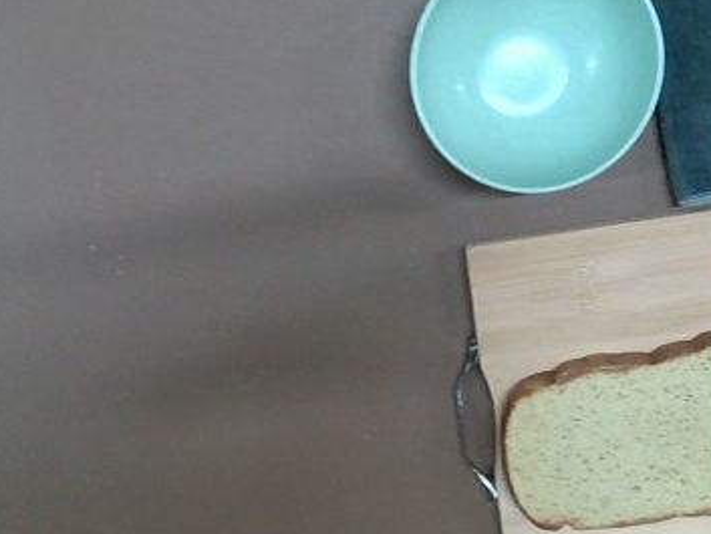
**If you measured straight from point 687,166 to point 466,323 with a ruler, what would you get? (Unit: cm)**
About 16.3 cm.

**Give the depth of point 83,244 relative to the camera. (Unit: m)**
About 0.509 m.

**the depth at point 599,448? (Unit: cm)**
About 48.3 cm.

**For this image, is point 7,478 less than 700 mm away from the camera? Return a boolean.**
True

